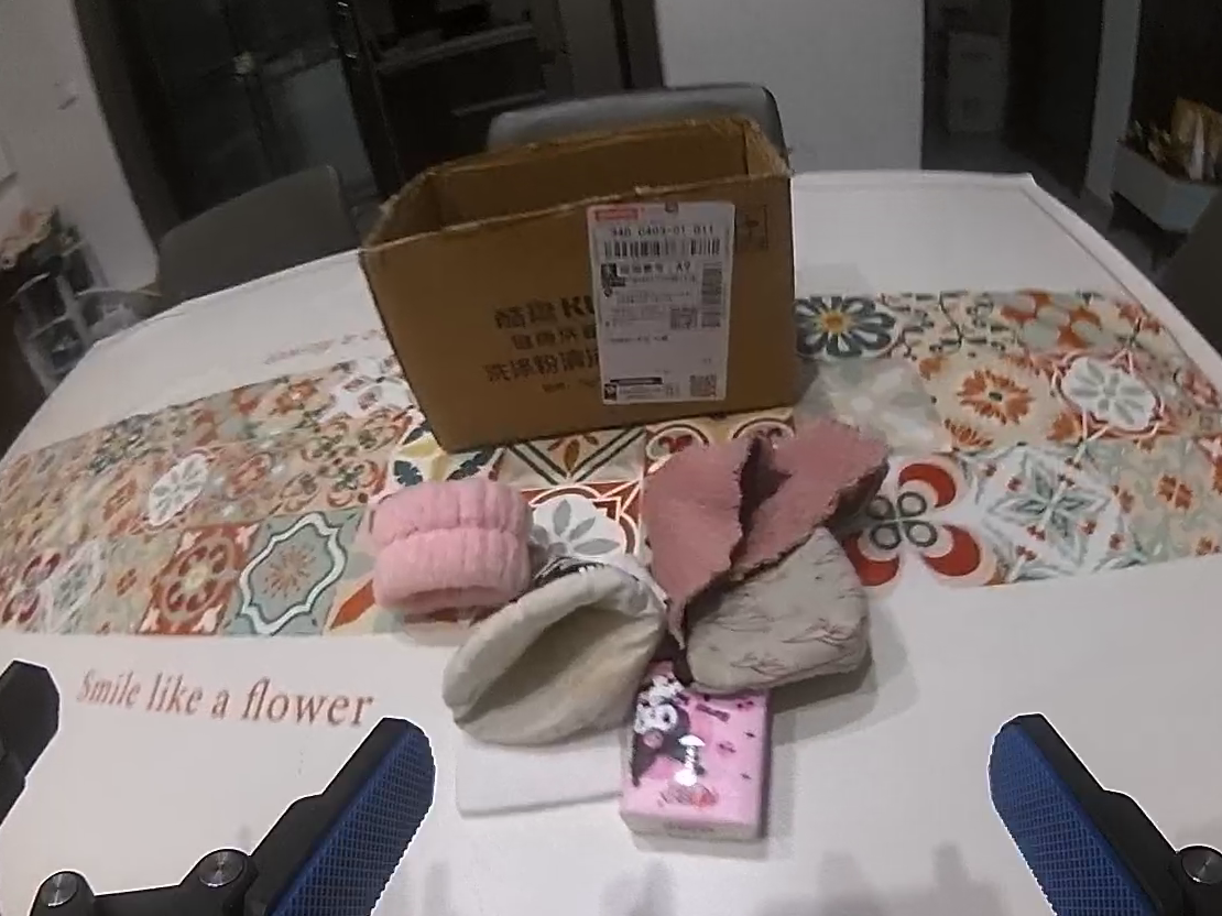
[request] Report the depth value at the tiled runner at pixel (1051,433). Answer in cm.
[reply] around 38.0 centimeters
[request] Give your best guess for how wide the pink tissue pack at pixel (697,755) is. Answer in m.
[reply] around 0.053 meters
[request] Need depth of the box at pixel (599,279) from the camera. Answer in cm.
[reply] around 33.5 centimeters
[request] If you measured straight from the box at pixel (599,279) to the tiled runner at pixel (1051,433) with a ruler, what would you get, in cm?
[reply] around 28.2 centimeters
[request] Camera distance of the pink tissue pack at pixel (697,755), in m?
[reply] around 0.242 meters
